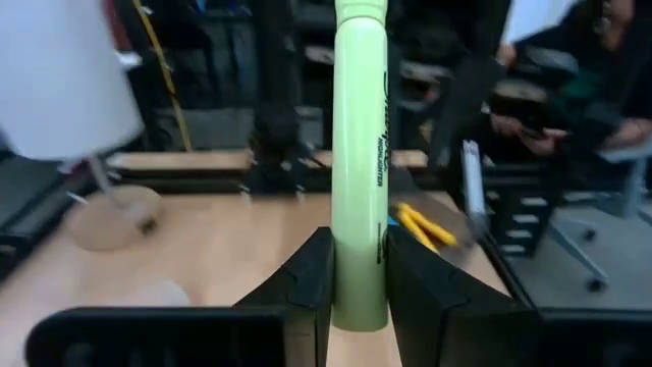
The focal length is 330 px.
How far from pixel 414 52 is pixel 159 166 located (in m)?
0.665

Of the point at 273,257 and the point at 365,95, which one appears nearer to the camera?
the point at 365,95

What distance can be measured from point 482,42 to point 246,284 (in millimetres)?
410

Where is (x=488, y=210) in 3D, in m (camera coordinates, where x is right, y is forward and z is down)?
(0.342, 0.703, 0.051)

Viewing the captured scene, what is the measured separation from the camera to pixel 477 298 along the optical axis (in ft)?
0.201

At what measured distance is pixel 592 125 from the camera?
0.621m

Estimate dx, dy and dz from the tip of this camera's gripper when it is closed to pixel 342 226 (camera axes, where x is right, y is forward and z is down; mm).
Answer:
(-6, -10, -7)

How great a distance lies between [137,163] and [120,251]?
0.935 ft

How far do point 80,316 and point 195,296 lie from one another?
1.534 feet

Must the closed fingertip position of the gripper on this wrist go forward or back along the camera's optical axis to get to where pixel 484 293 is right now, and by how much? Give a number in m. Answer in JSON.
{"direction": "back", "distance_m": 0.046}

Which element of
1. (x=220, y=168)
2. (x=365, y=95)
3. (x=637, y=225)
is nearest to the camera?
(x=365, y=95)

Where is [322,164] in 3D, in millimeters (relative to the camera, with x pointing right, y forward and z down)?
(-14, 716, -48)

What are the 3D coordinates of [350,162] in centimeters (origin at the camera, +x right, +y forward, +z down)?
(0.7, 9.9, -0.7)

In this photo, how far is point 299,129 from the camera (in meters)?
0.601

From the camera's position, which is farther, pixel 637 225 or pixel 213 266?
pixel 637 225

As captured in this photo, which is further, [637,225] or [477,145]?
[637,225]

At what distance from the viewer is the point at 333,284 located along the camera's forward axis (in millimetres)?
98

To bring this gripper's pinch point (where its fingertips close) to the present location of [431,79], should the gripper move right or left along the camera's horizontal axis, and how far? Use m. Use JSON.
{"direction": "right", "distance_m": 0.066}

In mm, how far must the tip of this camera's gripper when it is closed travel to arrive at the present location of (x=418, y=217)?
484

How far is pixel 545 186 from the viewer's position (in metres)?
0.676

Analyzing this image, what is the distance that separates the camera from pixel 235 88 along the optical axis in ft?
11.465

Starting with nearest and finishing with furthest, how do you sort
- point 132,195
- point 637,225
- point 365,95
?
point 365,95 < point 132,195 < point 637,225

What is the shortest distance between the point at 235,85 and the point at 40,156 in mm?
3280

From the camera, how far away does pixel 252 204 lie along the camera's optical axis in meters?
0.637

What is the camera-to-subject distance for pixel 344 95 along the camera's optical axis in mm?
101

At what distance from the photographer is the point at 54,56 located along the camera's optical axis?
1.227ft

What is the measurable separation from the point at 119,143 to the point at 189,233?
7.17 inches
